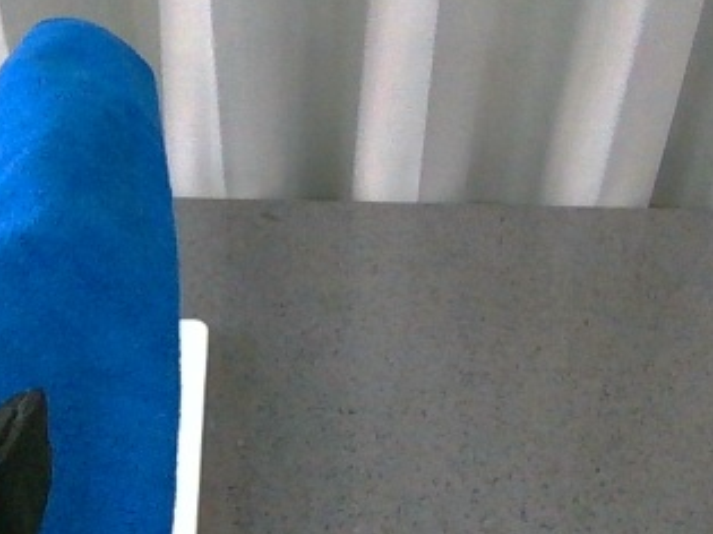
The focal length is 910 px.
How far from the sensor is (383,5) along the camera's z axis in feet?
2.020

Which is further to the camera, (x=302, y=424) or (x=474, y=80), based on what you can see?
(x=474, y=80)

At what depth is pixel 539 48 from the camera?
0.669m

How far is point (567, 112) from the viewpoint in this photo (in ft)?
2.272

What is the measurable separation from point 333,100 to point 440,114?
0.082 meters

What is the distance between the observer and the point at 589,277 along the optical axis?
2.071 ft

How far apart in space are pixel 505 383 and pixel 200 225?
10.09 inches

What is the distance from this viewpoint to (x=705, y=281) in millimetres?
638

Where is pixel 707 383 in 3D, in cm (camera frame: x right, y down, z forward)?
(20.8, 6.9, 54.3)

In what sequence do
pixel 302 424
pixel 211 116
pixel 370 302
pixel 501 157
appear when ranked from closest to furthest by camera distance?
1. pixel 302 424
2. pixel 370 302
3. pixel 211 116
4. pixel 501 157

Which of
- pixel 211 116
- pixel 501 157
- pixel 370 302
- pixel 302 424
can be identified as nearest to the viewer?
pixel 302 424

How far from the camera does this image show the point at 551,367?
54.6 cm

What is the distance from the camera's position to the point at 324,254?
63.4 centimetres

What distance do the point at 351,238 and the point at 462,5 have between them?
18.0 cm

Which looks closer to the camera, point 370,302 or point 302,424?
point 302,424

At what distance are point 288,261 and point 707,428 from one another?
28.3cm

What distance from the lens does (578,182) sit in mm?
714

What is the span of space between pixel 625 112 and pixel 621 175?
59 millimetres

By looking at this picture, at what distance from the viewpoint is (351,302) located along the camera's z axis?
23.16 inches

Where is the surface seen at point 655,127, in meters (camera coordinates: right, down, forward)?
(0.228, -0.107, 0.694)

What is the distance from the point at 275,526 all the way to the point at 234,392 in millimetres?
97

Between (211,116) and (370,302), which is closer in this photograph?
(370,302)

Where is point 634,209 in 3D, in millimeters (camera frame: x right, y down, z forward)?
(219, -46, 718)
